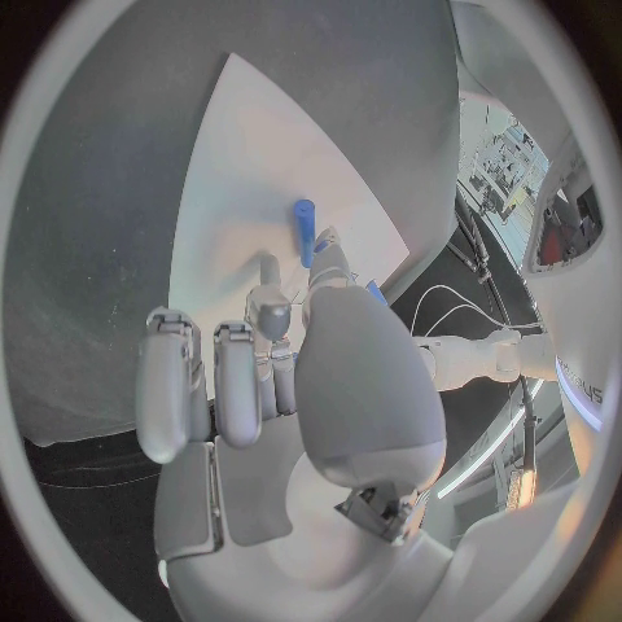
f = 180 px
Query: How far do you reckon pixel (257, 138) is from pixel (306, 198) (mm)?
Result: 52 millimetres
Query: In three-dimensional space, how far apart are pixel (280, 185) and pixel (307, 153) (mm)?
Result: 24 millimetres
Query: What's the depth to pixel (410, 266) (mm)?
Result: 412 millimetres
Query: Give the depth of pixel (266, 272) relative to the camera. (Unit: mm)
Result: 124 millimetres
